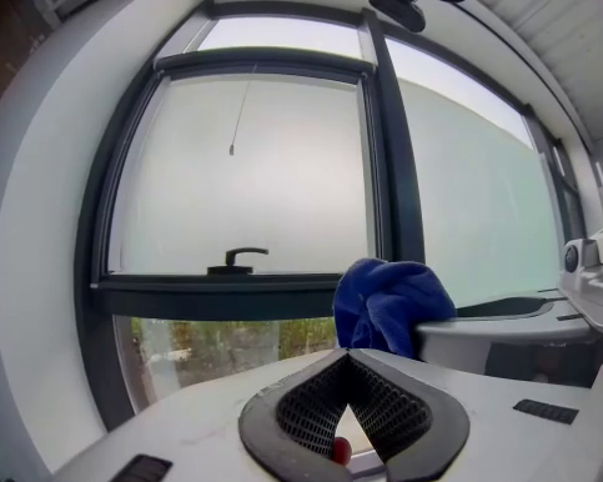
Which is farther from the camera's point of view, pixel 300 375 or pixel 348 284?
pixel 348 284

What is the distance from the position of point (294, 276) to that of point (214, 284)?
0.645ft

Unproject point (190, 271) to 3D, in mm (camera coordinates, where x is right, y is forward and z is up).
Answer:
(-305, 490, -79)

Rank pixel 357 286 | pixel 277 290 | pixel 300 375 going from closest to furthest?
pixel 300 375
pixel 357 286
pixel 277 290

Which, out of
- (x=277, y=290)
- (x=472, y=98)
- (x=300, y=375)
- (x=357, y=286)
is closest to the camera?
(x=300, y=375)

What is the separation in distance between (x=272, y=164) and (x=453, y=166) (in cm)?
67.5

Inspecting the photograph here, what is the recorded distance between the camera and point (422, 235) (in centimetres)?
44.5

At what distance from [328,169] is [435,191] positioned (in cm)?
37.5

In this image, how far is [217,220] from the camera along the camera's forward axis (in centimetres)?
51.7

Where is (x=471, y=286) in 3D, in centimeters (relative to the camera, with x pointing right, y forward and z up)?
(60.5, 48.9, -16.3)

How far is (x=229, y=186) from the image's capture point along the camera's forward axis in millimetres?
531

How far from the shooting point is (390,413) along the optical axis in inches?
2.23

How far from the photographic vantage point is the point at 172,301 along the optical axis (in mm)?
437

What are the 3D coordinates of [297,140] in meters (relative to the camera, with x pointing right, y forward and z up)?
(-0.021, 0.557, 0.313)

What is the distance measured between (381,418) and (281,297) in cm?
39.7

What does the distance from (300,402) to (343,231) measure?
48.5 centimetres

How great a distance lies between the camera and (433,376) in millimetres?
55

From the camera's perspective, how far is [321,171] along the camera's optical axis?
54.6cm

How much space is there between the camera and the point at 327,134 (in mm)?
564

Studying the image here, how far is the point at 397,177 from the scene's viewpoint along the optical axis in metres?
0.468

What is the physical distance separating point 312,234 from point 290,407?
46.8 centimetres

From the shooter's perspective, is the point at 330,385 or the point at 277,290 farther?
the point at 277,290
